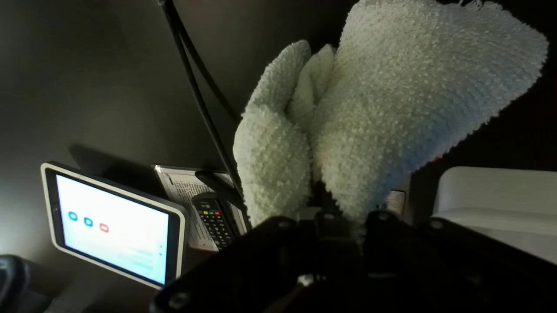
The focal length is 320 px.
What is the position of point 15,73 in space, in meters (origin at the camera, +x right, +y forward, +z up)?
(-0.396, 0.479, 0.127)

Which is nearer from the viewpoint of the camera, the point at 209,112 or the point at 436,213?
the point at 436,213

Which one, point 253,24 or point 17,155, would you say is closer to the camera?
point 253,24

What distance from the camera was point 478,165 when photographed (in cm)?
32.2

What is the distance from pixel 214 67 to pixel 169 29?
2.37 inches

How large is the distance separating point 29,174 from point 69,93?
0.316 meters

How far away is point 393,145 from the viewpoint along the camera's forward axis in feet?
0.453

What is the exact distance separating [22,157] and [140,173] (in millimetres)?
297

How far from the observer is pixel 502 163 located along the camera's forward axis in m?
0.312

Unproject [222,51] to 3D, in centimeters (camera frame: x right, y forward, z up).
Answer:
(-6.1, 34.2, 11.5)

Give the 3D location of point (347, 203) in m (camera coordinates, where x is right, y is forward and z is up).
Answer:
(0.029, 0.136, -0.019)

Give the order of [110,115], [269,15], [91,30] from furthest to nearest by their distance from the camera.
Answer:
1. [110,115]
2. [91,30]
3. [269,15]

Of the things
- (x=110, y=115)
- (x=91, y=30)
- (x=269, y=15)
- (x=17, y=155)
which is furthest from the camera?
(x=17, y=155)

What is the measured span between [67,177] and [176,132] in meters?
0.238

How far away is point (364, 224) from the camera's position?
0.443ft

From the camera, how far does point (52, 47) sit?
1.377 feet

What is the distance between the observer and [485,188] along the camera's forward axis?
30.5cm

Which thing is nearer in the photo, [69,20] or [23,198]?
[69,20]

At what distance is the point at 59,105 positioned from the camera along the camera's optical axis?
490 millimetres

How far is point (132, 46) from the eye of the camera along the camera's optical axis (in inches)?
14.81

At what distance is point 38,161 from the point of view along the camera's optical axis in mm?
618

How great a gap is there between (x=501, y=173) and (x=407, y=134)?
238mm

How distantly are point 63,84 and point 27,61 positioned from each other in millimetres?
58
